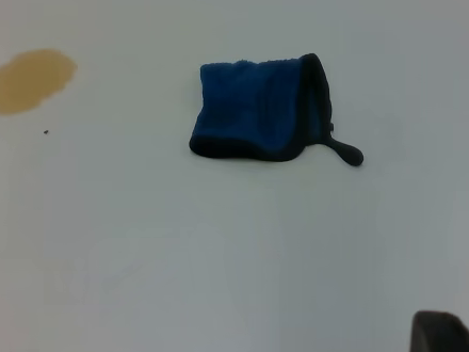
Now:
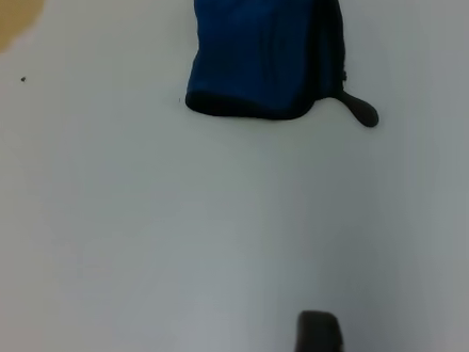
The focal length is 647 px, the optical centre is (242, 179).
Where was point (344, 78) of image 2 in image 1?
[331, 129]
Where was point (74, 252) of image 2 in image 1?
[78, 270]
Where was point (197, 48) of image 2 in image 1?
[202, 105]
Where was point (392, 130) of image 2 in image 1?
[376, 169]
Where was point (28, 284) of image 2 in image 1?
[31, 298]
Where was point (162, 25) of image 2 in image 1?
[172, 91]
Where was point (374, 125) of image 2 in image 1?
[359, 164]
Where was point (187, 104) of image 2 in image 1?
[191, 147]
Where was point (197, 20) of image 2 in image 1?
[202, 85]
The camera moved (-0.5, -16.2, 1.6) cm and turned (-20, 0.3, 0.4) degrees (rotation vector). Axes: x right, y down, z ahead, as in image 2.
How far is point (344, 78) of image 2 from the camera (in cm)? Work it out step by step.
Match in image 1: (331, 129)
Lens distortion: small
With the camera's turn undone = (331, 129) rotated by (20, -0.3, -0.4) degrees = (335, -115)
Parallax in y = -115 - 78 = -193 px
Pixels from centre = -115 - 179 = -294 px
Depth = (focal length * move down - pixels from centre * move ahead) / parallax = (647 * (-16.2) - (-294) * 1.6) / (-193) = (-10481.4 - (-470.4)) / (-193) = -10011 / (-193) = 51.9 cm
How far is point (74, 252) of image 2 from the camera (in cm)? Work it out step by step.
Match in image 1: (78, 270)
Lens distortion: small
With the camera's turn undone = (78, 270) rotated by (20, -0.3, -0.4) degrees = (72, 43)
Parallax in y = 43 - 252 = -209 px
Pixels from centre = 43 - 179 = -136 px
Depth = (focal length * move down - pixels from centre * move ahead) / parallax = (647 * (-16.2) - (-136) * 1.6) / (-209) = (-10481.4 - (-217.6)) / (-209) = -10263.8 / (-209) = 49.1 cm
